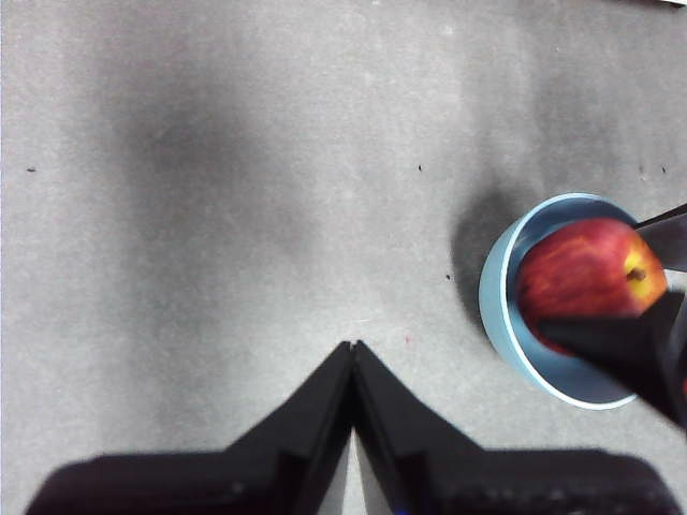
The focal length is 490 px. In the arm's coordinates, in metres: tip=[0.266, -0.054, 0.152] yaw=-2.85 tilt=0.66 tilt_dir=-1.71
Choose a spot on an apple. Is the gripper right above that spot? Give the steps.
Apple: pixel (585, 274)
Where the gripper would land: (273, 366)
Gap right in the picture ≈ 0.144 m
Gap up in the picture ≈ 0.044 m
Picture right, in the arm's axes = (cos(yaw), sin(yaw)) = (cos(-2.85), sin(-2.85)) = (-0.958, -0.287)
Picture up, in the arm's axes = (-sin(yaw), cos(yaw)) = (0.287, -0.958)
Move = gap right × picture right + gap up × picture up = 0.144 × (-0.958, -0.287) + 0.044 × (0.287, -0.958) = (-0.125, -0.083) m
Goal = tip + move = (0.266, -0.054) + (-0.125, -0.083) = (0.141, -0.137) m
Length of the move = √((-0.125)² + (-0.083)²) = 0.150 m
Lined up (within 0.02 m)? 0.150 ≥ 0.02, so no
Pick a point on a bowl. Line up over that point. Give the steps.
Bowl: pixel (495, 312)
Where the gripper would land: (273, 366)
Gap right in the picture ≈ 0.111 m
Gap up in the picture ≈ 0.027 m
Picture right, in the arm's axes = (cos(yaw), sin(yaw)) = (cos(-2.85), sin(-2.85)) = (-0.958, -0.287)
Picture up, in the arm's axes = (-sin(yaw), cos(yaw)) = (0.287, -0.958)
Move = gap right × picture right + gap up × picture up = 0.111 × (-0.958, -0.287) + 0.027 × (0.287, -0.958) = (-0.099, -0.058) m
Goal = tip + move = (0.266, -0.054) + (-0.099, -0.058) = (0.167, -0.112) m
Length of the move = √((-0.099)² + (-0.058)²) = 0.115 m
Already lined up (within 0.02 m)? 0.115 ≥ 0.02, so no
